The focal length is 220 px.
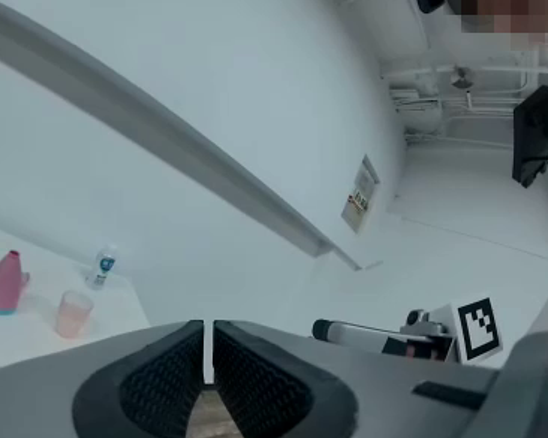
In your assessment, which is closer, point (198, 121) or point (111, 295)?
point (111, 295)

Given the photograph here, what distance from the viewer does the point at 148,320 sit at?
1022 millimetres

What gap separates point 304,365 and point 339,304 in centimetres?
245.4

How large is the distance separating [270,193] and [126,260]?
840mm

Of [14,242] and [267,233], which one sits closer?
[14,242]

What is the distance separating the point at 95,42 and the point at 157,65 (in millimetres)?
244

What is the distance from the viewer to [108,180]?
0.755m

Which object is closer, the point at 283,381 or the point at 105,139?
the point at 283,381

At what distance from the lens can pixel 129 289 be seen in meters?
0.788

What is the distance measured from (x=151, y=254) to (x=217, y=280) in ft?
1.463

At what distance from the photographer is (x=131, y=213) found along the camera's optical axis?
852 millimetres

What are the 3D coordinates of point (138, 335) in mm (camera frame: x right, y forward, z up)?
(-56, 81, -53)

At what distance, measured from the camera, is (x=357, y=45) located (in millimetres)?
1545

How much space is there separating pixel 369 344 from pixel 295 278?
1.655 metres

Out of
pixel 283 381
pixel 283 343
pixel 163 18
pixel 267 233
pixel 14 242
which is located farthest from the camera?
pixel 267 233

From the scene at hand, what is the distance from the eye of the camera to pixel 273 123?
3.640ft

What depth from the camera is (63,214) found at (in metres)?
0.648

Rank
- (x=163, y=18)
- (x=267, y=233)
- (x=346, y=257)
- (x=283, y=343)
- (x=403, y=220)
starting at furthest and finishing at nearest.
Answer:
(x=403, y=220)
(x=346, y=257)
(x=267, y=233)
(x=163, y=18)
(x=283, y=343)

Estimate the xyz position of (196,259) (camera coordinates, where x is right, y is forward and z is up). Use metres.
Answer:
(-0.404, 1.146, -0.221)

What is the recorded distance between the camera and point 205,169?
41.95 inches

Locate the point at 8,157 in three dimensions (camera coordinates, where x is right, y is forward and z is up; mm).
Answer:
(-951, 449, 231)

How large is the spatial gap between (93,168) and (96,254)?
38.4cm

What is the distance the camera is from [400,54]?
1697 millimetres
